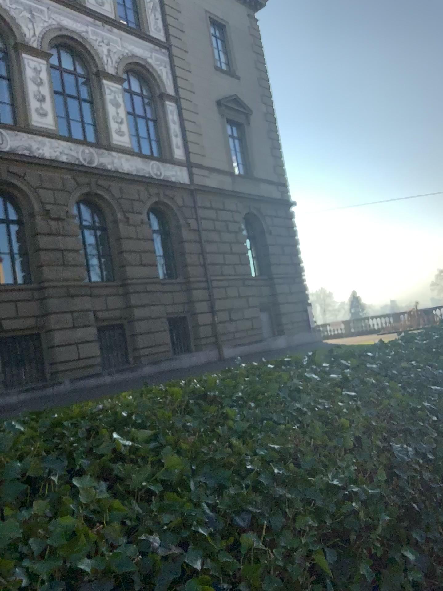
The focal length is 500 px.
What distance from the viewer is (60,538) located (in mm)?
920

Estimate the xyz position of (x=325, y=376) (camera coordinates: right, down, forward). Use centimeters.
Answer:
(47, 39, 223)

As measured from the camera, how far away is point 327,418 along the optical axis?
1808 mm

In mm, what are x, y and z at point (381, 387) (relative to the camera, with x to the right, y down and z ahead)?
(732, 451, 2262)

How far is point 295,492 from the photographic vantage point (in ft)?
4.32

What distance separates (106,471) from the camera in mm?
1195

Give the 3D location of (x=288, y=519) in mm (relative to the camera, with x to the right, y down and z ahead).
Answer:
(165, 559, 1202)

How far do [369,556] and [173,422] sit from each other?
0.68m

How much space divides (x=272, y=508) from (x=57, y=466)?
0.53 meters

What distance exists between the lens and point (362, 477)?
1.57 meters

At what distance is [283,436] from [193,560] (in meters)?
0.62

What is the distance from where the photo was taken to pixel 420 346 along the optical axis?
10.3 ft

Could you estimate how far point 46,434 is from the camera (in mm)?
1299

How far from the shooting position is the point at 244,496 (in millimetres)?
1221

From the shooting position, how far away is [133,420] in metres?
1.50

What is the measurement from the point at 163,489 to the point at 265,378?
919 mm
